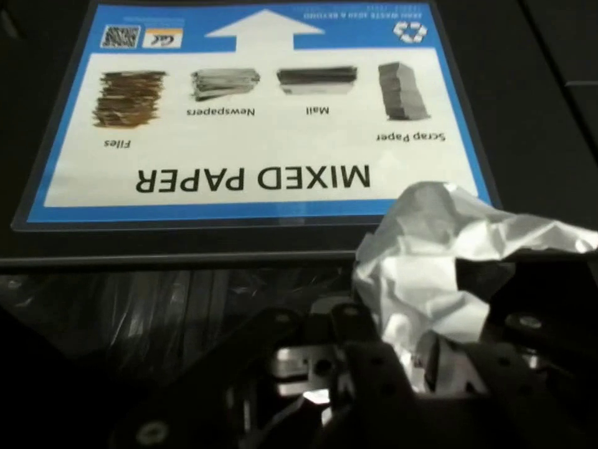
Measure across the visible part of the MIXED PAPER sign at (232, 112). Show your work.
True size ≈ 29.6 cm
Edge pixels: (52, 116), (470, 109)
Apparent size = √((470 - 52)² + (116 - 109)²) = 418 px
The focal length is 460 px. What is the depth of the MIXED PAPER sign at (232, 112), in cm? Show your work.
Distance from the camera = focal length · true size / apparent size = 460 · 29.6 / 418 = 32.6 cm
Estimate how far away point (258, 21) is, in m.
0.382
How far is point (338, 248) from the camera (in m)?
0.267
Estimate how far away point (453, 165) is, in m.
0.301
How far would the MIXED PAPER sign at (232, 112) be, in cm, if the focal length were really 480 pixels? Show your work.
Distance from the camera = focal length · true size / apparent size = 480 · 29.6 / 418 = 34.0 cm
